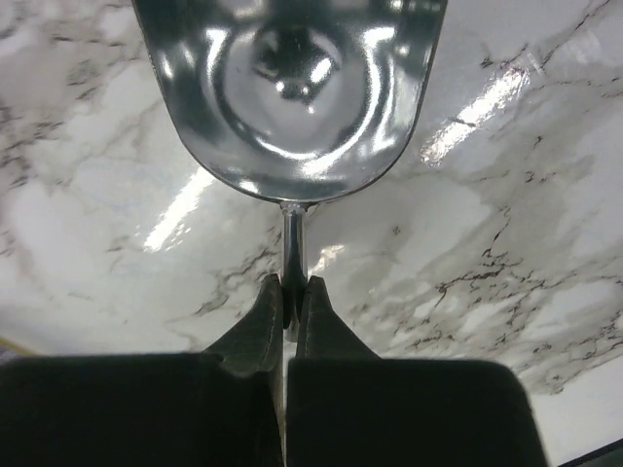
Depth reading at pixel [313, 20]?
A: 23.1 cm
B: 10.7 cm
B
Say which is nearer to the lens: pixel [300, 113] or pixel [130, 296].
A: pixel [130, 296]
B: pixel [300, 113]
B
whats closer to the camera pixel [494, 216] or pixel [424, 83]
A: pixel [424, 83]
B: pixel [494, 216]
A
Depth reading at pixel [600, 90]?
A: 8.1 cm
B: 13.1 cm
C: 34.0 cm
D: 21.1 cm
B
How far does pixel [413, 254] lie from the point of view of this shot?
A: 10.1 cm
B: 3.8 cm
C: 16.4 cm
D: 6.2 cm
C
